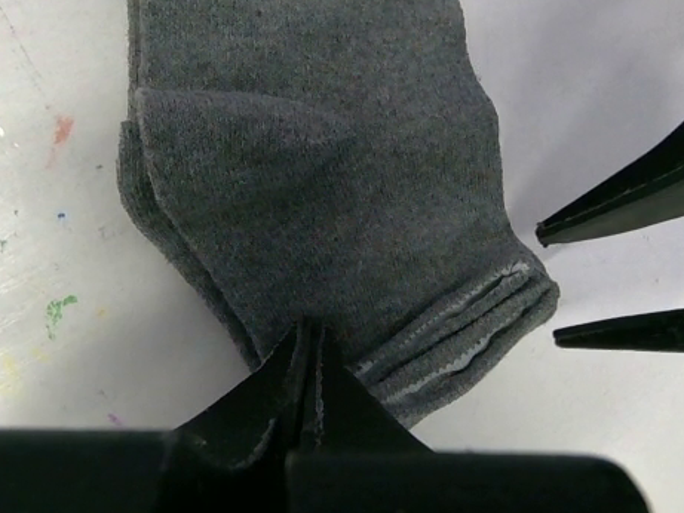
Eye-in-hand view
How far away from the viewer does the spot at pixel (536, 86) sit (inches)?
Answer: Around 7.1 in.
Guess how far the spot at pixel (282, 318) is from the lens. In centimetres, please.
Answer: Around 14.8 cm.
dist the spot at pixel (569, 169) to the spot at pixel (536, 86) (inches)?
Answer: Around 1.1 in.
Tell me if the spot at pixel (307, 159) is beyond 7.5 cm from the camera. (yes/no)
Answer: Yes.
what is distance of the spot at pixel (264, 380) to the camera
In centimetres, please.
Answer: Around 10.2 cm.
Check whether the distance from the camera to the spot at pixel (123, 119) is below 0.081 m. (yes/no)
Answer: No.
